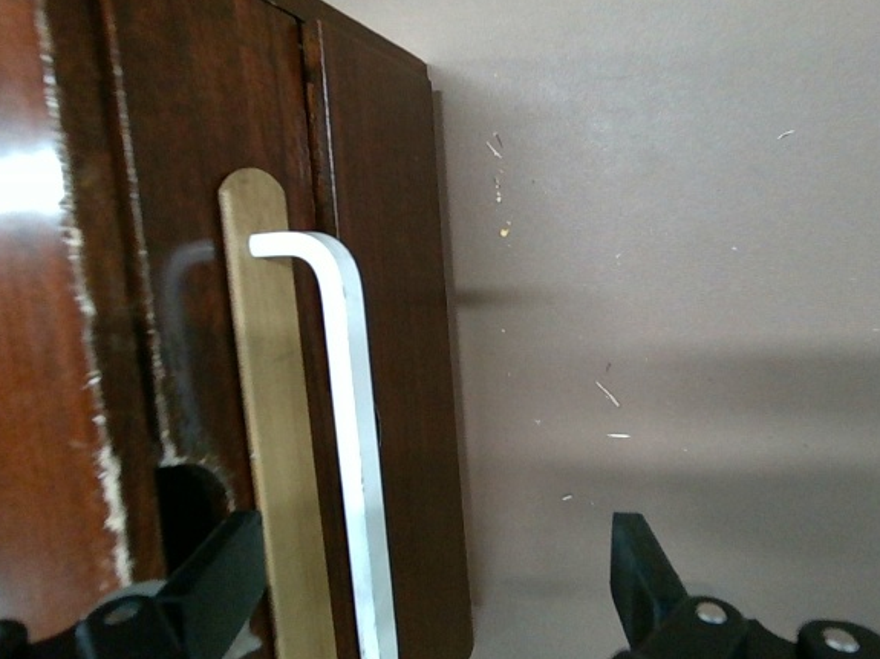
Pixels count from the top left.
How far do I shift left or right to line up with the white U-shaped bar handle at pixel 343,312? (Unit: centimeters) Count right as positive.
-2.9
Up or down, going by the wrist camera, to point the end effector at the white U-shaped bar handle at pixel 343,312?
up
Along the gripper's forward direction, how far do the fingertips have left to the white U-shaped bar handle at pixel 343,312? (Unit: centimeters)
1.6
